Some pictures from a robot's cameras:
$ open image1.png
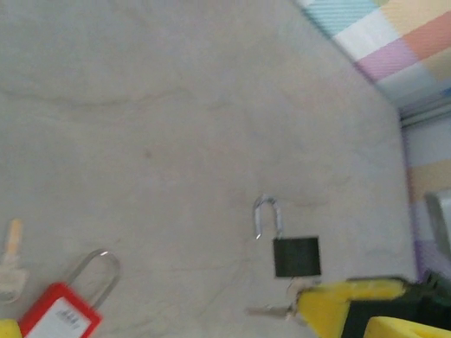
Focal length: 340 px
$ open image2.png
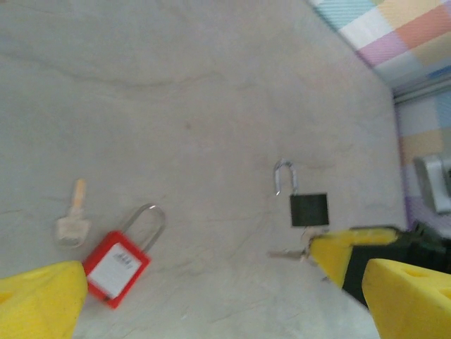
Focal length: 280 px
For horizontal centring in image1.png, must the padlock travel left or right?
Right
